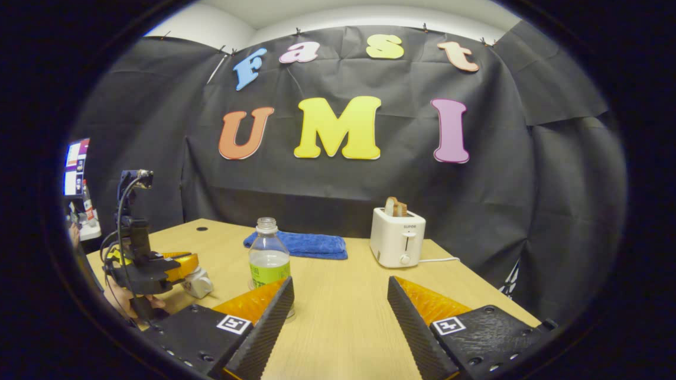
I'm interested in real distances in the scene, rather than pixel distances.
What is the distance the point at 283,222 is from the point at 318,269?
38.8 cm

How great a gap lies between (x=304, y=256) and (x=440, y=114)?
0.780 m

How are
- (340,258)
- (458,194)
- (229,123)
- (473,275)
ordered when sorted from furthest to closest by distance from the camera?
(229,123), (458,194), (340,258), (473,275)

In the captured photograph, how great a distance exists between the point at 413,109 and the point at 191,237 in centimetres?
109.1

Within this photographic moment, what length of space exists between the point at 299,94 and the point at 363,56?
0.413 metres

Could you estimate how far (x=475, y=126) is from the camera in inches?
23.20

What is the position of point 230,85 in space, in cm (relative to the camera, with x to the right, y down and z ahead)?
(-72.6, -80.0, 92.9)

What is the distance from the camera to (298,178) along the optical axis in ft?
2.580

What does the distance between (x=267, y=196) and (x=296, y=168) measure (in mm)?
200

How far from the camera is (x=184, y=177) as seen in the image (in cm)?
96.4

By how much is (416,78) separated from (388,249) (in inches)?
32.37

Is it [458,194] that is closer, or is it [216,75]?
[458,194]

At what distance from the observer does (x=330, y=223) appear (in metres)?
0.761

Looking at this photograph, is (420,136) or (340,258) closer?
(340,258)

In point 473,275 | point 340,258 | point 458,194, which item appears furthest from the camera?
point 458,194

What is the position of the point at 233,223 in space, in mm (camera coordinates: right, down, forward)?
(-549, 195, 874)

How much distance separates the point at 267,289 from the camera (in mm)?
114

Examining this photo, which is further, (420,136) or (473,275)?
(420,136)

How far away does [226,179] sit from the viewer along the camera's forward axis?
0.882 m

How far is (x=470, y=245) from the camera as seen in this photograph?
61.1 cm

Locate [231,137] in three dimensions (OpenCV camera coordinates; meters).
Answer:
(-0.581, -0.330, 0.885)

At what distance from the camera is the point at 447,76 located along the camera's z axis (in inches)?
24.60

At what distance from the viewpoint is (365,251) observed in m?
0.618
